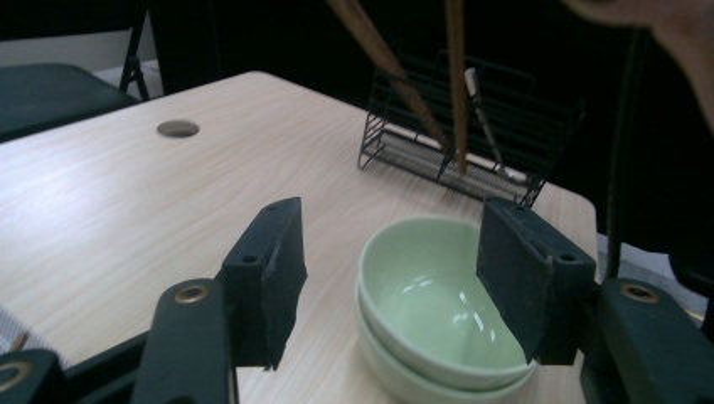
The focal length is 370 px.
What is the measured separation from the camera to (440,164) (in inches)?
19.61

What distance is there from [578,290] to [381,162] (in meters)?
0.430

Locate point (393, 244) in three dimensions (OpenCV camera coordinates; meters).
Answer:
(0.025, 0.031, 0.260)

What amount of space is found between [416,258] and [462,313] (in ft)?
0.179

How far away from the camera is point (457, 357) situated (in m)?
0.254

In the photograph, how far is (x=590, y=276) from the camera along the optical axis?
0.065m

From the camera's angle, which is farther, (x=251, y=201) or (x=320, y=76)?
(x=320, y=76)

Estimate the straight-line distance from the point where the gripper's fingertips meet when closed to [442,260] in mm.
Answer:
180

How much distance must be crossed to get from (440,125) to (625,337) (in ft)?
1.376

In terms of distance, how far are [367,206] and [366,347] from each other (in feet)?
0.665

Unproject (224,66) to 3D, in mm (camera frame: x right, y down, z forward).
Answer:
(-560, -571, 1534)

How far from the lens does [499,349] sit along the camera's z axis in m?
0.244

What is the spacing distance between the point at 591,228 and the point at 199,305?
0.516 metres

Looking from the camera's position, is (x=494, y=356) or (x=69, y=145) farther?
(x=69, y=145)

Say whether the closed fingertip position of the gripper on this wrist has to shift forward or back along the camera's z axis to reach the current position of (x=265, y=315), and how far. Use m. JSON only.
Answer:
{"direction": "back", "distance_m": 0.041}

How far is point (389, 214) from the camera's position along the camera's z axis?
1.324 feet

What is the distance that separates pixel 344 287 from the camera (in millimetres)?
313

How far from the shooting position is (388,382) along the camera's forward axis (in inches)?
8.84

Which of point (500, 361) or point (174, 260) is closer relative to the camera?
point (500, 361)

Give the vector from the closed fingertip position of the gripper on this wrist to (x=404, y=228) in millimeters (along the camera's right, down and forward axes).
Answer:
(25, 12, 150)

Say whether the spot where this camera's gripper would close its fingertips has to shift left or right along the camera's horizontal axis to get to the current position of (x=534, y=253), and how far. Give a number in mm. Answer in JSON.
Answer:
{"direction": "right", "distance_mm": 25}

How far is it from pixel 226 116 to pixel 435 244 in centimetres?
37.0

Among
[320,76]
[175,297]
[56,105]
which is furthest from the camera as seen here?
[320,76]

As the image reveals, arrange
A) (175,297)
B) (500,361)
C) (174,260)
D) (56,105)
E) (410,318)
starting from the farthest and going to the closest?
(56,105) → (174,260) → (410,318) → (500,361) → (175,297)

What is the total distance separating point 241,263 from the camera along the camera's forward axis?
7.1 centimetres

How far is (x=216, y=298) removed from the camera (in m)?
0.066

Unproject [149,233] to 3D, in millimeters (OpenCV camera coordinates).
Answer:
(-183, 28, 319)
